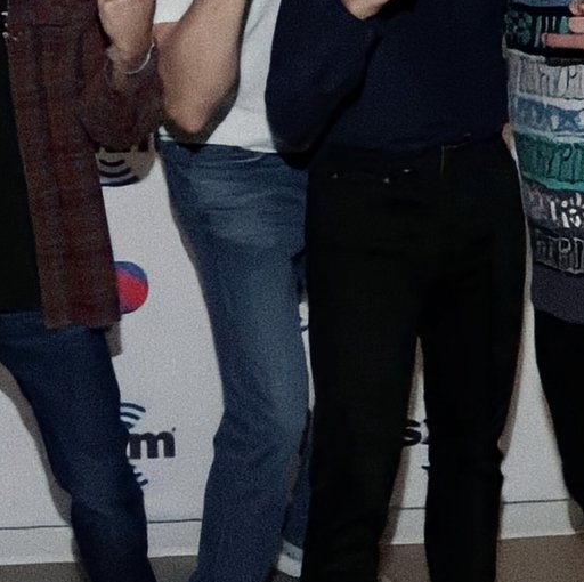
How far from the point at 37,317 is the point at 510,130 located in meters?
0.87

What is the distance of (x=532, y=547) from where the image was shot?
3.54m

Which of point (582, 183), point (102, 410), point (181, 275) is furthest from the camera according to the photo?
point (181, 275)

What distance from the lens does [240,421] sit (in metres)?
2.72

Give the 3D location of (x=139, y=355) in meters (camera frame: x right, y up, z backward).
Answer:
(-0.34, -0.15, -3.41)

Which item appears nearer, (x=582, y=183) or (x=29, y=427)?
(x=582, y=183)

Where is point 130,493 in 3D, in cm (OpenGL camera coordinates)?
(-28, -35, -263)

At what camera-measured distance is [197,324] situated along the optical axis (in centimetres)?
340

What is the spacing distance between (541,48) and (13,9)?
0.86 metres

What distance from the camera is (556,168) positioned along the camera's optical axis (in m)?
2.19

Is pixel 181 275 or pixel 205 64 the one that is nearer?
pixel 205 64

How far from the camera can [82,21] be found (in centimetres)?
249

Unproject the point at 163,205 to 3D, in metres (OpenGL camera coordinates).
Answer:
(-0.28, 0.19, -3.33)

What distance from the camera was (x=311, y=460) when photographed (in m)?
2.43

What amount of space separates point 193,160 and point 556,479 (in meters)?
1.38

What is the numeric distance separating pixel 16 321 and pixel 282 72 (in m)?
0.66

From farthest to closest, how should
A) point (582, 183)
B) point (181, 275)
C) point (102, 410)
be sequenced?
1. point (181, 275)
2. point (102, 410)
3. point (582, 183)

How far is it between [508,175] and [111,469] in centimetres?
84

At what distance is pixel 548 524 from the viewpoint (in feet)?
11.9

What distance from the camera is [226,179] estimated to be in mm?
2672

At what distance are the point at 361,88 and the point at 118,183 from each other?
1088 mm

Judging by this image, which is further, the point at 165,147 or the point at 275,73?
the point at 165,147

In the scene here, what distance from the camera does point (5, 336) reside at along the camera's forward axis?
2.57 meters
